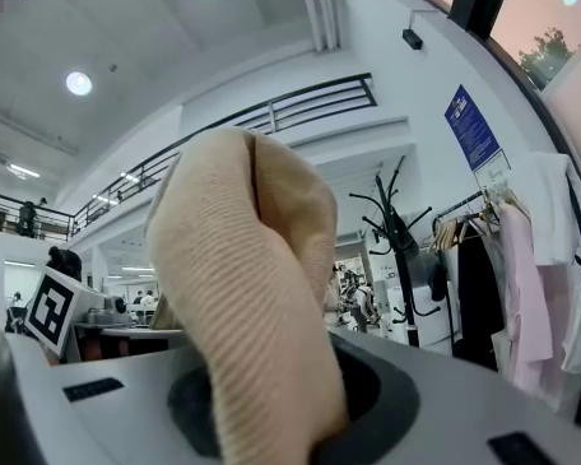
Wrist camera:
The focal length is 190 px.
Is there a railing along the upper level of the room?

Yes, a dark railing runs along the upper level.

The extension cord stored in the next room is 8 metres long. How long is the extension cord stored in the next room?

8 metres

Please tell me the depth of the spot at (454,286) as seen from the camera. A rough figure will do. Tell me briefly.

Approximately 131 centimetres.

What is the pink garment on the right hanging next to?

Black and white garments

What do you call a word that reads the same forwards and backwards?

A palindrome

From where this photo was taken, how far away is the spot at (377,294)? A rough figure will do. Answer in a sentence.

It's 212 centimetres away.

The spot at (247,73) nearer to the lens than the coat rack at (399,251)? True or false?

false

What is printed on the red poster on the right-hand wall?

The poster on the right-hand wall is blue and white, not red.

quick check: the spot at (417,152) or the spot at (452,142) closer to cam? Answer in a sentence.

The spot at (452,142) is nearer.

